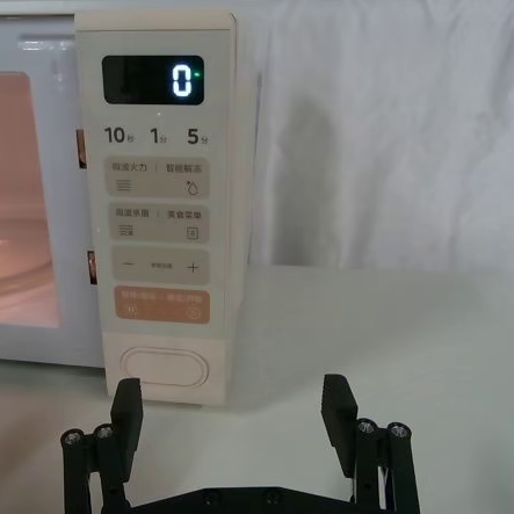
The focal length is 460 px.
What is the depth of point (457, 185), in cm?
56.9
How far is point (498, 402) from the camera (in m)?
0.332
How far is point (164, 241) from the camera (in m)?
0.264
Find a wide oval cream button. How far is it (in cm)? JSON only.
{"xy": [158, 366], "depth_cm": 29.7}
